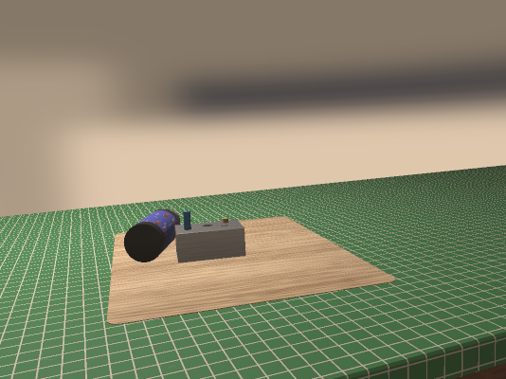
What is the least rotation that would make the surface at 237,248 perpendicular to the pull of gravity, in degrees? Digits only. 90
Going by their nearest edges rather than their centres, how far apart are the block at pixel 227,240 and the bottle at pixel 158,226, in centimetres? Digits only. 0.6
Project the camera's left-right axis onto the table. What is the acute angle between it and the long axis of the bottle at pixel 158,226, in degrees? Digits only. 86
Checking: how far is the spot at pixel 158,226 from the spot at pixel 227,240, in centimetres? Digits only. 10.1
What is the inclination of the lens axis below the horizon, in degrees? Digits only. 8
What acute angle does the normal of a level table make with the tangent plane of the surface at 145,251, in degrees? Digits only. 0
